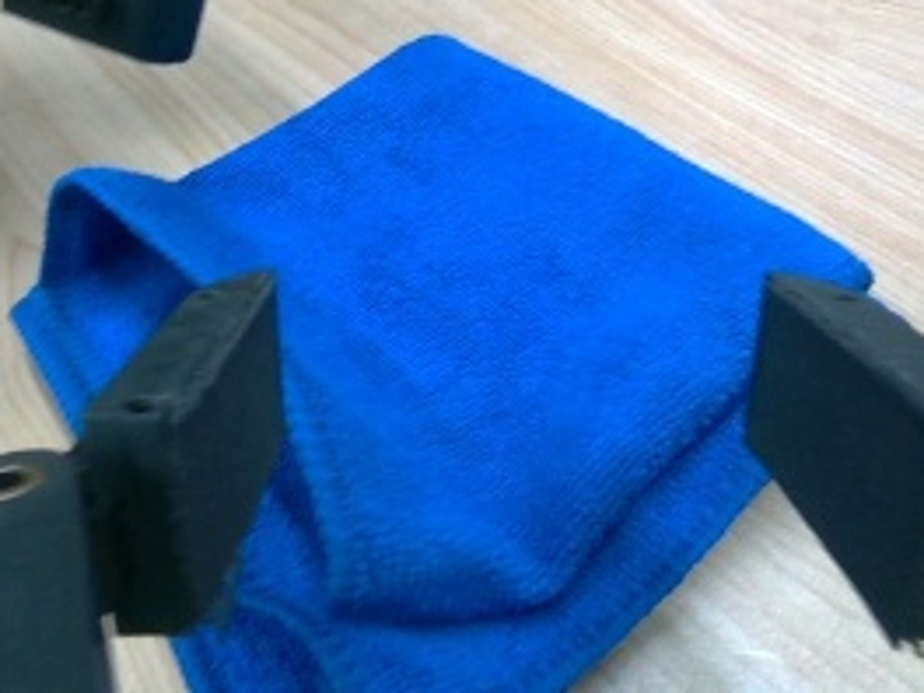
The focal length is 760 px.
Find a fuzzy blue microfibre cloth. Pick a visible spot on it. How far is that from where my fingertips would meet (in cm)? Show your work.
Where the fingertips would meet: pixel (510, 316), depth ≈ 11.2 cm
Fuzzy blue microfibre cloth: pixel (481, 327), depth ≈ 16.9 cm
Forward = object depth − fingertip depth = 16.9 − 11.2 = 5.7 cm
Right of the fingertips ≈ -0.2 cm
Down from the fingertips ≈ 0.6 cm
Total distance = √(forward² + right² + down²) = √(5.7² + (-0.2)² + 0.6²) = 5.7 cm
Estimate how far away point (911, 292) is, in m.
0.181
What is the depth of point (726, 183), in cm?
17.8
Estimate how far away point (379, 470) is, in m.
0.131
